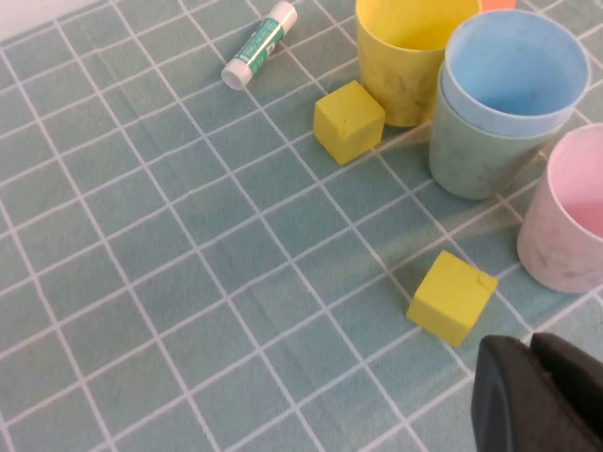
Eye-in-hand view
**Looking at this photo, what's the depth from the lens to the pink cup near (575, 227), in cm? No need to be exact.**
29 centimeters

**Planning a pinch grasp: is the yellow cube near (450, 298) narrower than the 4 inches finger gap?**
Yes

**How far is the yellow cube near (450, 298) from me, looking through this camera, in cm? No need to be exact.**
32 centimeters

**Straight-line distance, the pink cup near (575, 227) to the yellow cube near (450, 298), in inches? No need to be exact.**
3 inches

